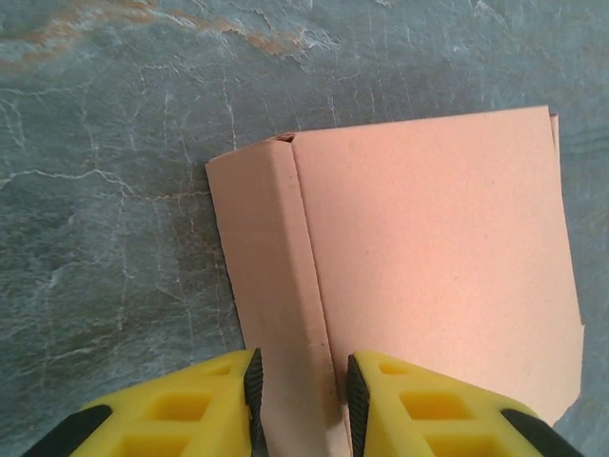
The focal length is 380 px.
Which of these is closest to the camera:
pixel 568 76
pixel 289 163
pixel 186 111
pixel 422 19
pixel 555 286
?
pixel 289 163

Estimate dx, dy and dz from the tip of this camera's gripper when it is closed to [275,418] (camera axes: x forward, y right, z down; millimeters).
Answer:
(18, -9, 22)

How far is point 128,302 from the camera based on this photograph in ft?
0.335

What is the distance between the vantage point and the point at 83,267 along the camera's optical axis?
96 millimetres

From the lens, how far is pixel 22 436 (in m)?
0.088

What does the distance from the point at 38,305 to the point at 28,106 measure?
0.158 feet

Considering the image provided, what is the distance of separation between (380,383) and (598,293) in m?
0.370

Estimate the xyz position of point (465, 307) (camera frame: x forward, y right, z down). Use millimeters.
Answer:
(121, 54, 25)

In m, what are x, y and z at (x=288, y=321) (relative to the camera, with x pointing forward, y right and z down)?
(0.094, -0.003, 0.023)

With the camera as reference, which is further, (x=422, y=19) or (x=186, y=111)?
(x=422, y=19)

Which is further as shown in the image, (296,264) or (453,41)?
(453,41)

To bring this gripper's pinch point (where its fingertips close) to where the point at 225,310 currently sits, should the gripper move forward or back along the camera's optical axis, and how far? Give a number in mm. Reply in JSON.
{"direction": "forward", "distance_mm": 26}

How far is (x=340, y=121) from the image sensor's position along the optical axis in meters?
0.150

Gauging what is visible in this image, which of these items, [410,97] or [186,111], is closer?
[186,111]

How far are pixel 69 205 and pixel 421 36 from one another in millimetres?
171

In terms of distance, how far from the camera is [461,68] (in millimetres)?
203

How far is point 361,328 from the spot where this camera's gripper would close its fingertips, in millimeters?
17

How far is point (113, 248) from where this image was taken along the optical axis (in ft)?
0.328

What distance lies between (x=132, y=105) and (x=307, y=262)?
66 mm

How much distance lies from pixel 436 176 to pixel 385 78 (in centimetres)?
7.3

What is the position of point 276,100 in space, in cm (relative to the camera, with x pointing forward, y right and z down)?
(13.1, -0.8, -4.5)

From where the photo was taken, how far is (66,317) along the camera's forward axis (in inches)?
3.68

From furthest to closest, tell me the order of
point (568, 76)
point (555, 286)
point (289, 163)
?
point (568, 76)
point (555, 286)
point (289, 163)

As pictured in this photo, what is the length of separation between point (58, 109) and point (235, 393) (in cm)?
8.1

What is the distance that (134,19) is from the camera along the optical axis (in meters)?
0.104

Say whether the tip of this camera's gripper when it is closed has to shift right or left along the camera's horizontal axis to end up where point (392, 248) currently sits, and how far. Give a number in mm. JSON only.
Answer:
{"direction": "right", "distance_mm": 24}

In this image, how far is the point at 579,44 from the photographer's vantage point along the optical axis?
31.5cm
